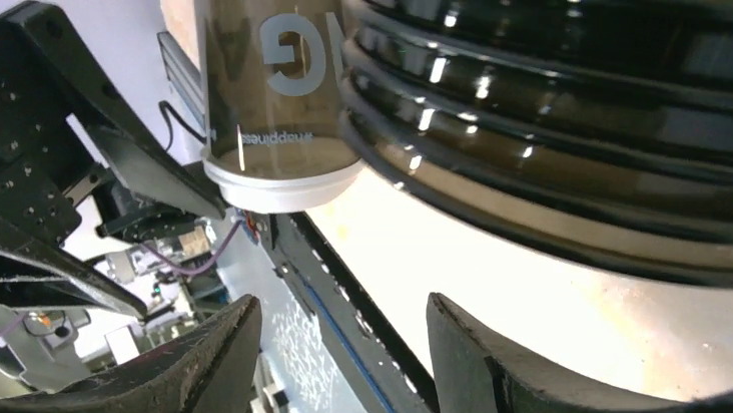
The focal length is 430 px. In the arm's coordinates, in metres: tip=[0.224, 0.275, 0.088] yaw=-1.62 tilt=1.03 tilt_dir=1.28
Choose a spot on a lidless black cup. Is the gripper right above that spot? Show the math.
Lidless black cup: at (281, 165)
Spot straight below the gripper: (500, 233)
Gap right in the image ≈ -0.072 m
Gap up in the image ≈ 0.016 m
Image right, in the arm's axes = (cos(yaw), sin(yaw)) = (cos(-1.62), sin(-1.62)) = (-0.049, -0.999)
Image up, in the arm's axes = (-sin(yaw), cos(yaw)) = (0.999, -0.049)
Move = gap right × image right + gap up × image up = -0.072 × (-0.049, -0.999) + 0.016 × (0.999, -0.049) = (0.020, 0.071) m
Goal = tip + move = (0.224, 0.275) + (0.020, 0.071) = (0.244, 0.346) m
Length of the move = √(0.020² + 0.071²) = 0.074 m
Lined up (within 0.02 m)? 0.074 ≥ 0.02, so no
